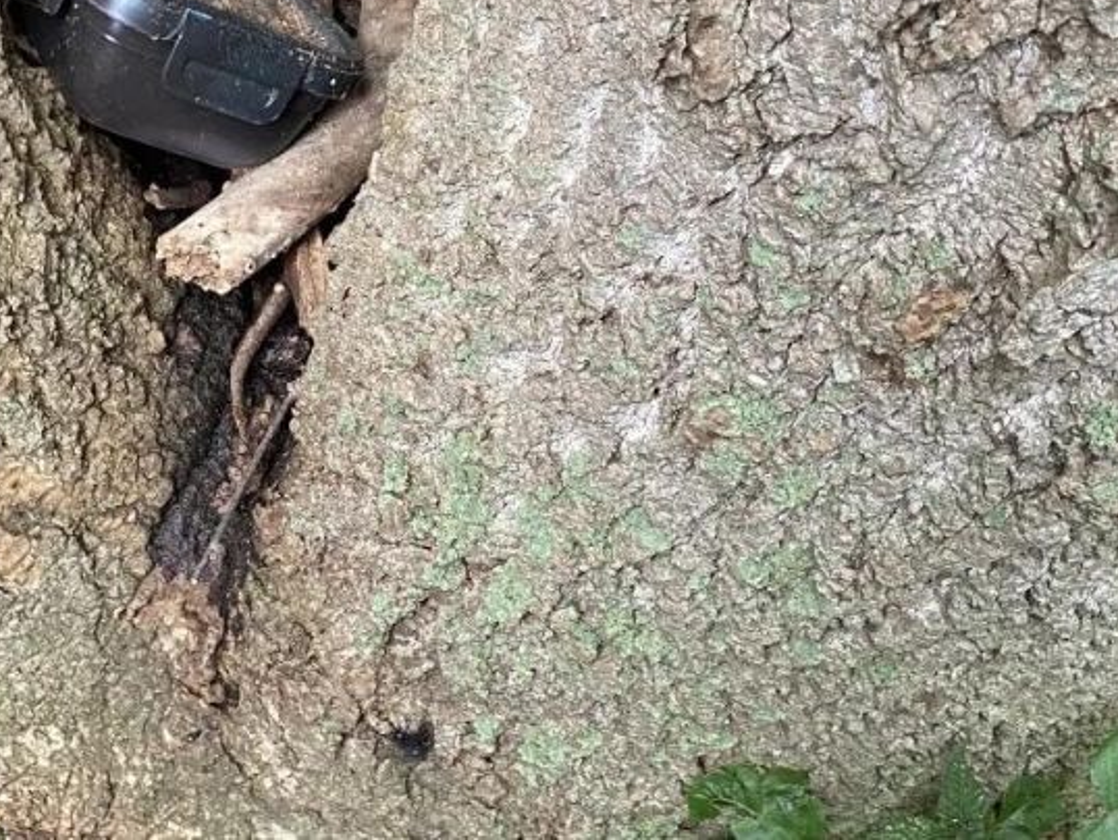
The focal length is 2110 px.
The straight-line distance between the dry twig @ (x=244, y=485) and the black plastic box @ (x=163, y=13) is 0.195 m.
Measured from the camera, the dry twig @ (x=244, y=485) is 0.818 m away.
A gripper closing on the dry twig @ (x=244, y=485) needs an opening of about 0.008 m.
